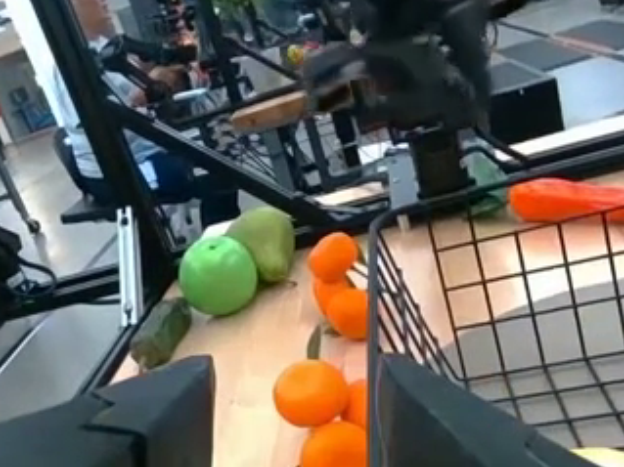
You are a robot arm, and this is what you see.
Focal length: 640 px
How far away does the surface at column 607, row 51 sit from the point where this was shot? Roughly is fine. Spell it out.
Four hundred nine centimetres
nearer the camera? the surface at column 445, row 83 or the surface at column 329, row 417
The surface at column 329, row 417
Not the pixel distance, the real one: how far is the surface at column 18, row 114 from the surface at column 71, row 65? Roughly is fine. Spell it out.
Three hundred eighty-seven centimetres
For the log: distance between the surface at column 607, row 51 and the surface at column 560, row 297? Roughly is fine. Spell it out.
Four hundred eight centimetres
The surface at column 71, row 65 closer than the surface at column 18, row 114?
Yep
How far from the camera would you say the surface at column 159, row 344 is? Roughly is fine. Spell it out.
Fifty-seven centimetres
